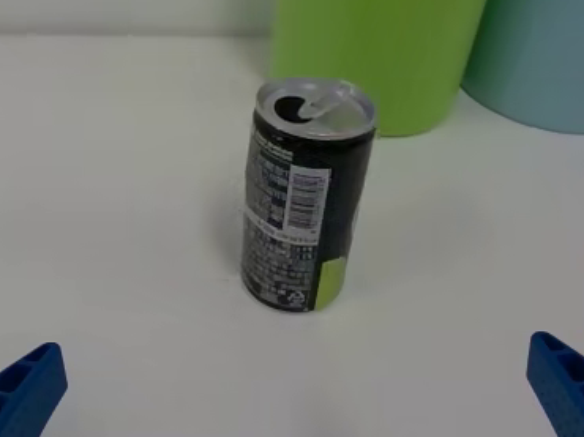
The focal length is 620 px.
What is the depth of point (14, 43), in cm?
51.4
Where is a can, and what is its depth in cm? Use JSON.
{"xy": [306, 193], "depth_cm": 25.7}
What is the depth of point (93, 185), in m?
0.372
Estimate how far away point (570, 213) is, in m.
0.401
